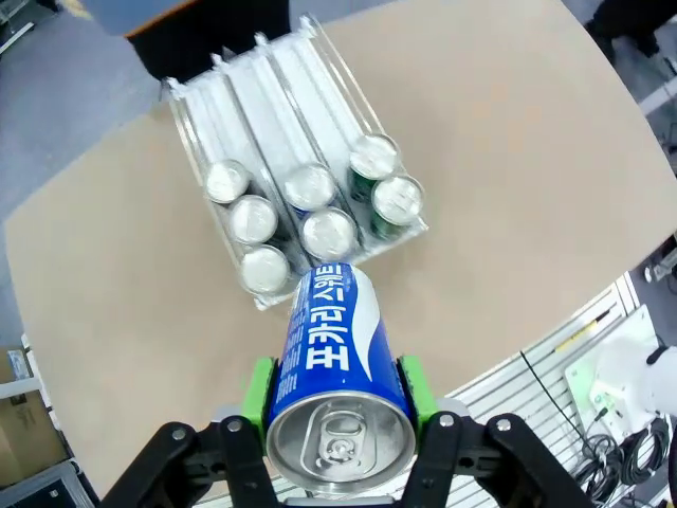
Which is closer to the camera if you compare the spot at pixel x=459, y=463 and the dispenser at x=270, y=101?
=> spot at pixel x=459, y=463
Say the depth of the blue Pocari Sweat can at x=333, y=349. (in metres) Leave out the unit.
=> 0.130
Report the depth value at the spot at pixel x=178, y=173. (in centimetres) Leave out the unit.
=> 52.4
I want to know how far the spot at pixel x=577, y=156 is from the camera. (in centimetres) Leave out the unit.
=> 51.8
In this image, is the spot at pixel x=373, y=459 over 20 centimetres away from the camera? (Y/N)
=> N
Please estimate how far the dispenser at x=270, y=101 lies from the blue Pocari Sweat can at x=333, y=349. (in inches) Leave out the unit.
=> 19.3
